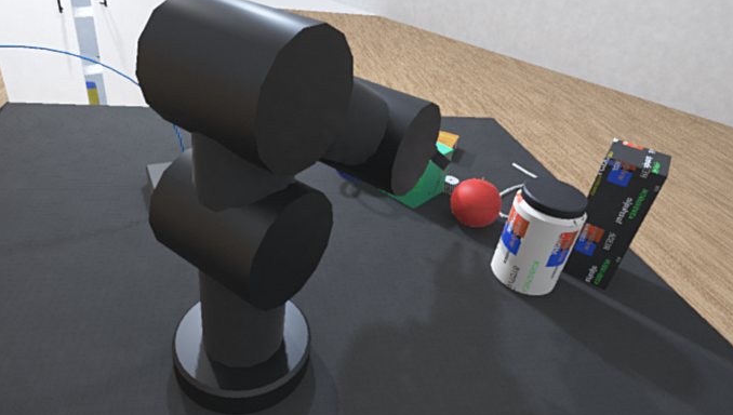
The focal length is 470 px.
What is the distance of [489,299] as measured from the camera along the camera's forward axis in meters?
0.65

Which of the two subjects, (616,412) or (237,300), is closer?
(237,300)

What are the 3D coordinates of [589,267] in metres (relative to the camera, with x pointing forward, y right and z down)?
(0.698, 0.314, 0.084)

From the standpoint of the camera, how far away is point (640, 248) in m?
1.98

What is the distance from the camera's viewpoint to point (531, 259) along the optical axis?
0.63 m

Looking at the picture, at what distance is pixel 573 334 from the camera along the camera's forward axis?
620mm

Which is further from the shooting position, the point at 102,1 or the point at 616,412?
the point at 102,1

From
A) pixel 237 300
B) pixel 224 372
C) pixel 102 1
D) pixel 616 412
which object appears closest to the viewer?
pixel 237 300

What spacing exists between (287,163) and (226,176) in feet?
0.17

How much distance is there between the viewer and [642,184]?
61.5cm

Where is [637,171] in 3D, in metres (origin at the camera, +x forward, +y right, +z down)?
(0.612, 0.335, -0.046)

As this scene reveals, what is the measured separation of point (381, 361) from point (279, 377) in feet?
0.42

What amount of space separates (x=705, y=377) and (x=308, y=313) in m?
0.47

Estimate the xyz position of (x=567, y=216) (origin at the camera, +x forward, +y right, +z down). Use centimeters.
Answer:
(59.4, 24.2, 1.1)

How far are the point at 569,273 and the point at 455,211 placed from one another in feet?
0.61

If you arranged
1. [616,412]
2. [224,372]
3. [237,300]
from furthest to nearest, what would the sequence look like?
[616,412] > [224,372] > [237,300]

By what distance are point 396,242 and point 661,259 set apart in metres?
1.64

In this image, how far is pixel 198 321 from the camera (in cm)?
50.1

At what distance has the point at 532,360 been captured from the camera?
1.886ft

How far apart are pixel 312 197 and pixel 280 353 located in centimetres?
19.2

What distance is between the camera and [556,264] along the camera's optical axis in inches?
24.99

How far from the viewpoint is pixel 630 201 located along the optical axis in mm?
631

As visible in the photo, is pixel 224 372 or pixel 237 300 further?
pixel 224 372
